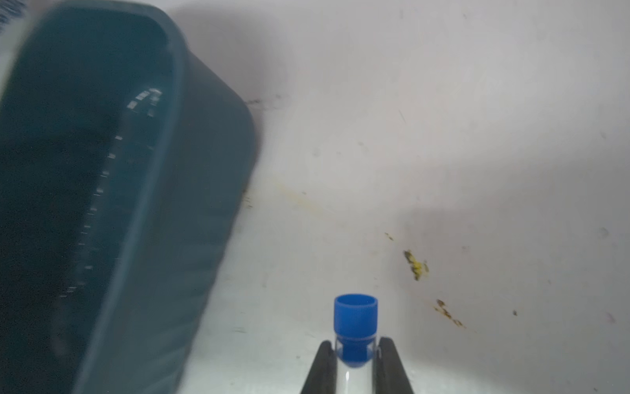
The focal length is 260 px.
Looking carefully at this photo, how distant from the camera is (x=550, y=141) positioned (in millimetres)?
110

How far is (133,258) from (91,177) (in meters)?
0.17

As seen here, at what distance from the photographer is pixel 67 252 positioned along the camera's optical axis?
0.755ft

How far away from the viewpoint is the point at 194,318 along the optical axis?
0.16m

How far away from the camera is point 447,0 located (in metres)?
0.14

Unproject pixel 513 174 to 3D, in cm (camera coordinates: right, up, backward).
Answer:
(9.2, 1.0, -11.4)

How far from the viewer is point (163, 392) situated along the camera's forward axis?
158mm

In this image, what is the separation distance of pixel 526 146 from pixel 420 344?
9.9 centimetres

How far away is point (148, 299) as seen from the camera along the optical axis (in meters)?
0.13

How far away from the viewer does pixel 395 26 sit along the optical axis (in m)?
0.15

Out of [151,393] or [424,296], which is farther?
[151,393]

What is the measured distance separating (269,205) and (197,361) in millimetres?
103

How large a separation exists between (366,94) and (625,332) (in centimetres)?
15.0

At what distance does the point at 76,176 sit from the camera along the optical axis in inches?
9.01

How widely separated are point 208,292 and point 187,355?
4.0cm

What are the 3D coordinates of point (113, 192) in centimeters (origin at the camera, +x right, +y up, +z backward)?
(-16.5, 0.3, -23.5)

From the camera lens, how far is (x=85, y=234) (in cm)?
23.7

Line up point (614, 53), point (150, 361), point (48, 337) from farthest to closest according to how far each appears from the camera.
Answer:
point (48, 337) > point (150, 361) > point (614, 53)

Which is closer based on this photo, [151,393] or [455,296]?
[455,296]

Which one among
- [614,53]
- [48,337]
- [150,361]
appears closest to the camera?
[614,53]

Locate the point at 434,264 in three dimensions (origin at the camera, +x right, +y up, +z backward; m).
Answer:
(0.058, -0.030, -0.122)
